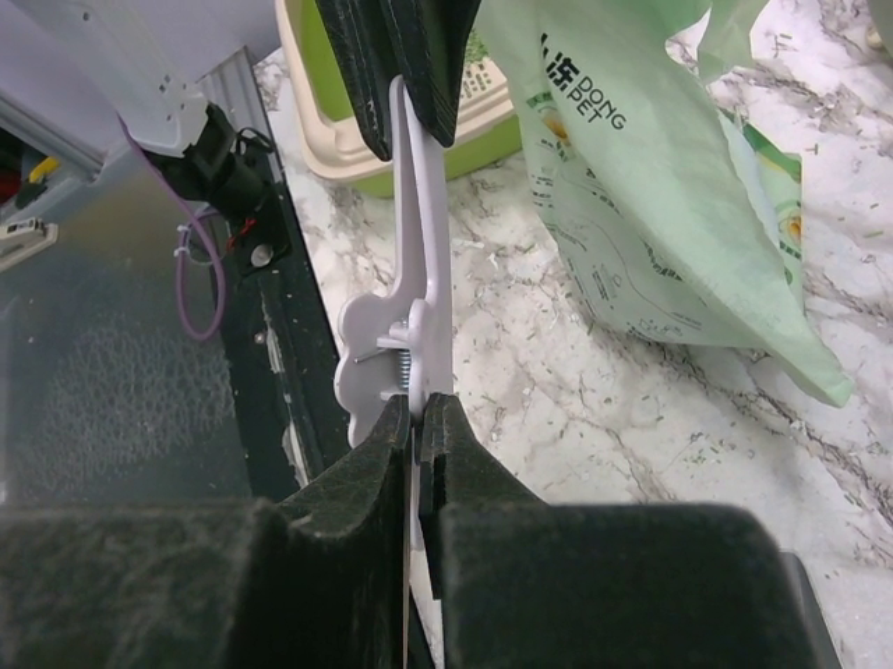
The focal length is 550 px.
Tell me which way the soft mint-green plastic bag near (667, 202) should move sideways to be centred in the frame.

Left.

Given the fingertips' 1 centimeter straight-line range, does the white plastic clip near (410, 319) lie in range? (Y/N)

N.

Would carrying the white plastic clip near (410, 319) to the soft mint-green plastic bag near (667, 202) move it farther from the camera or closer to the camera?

Farther.

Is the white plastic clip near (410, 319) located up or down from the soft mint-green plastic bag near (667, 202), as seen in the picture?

Down.

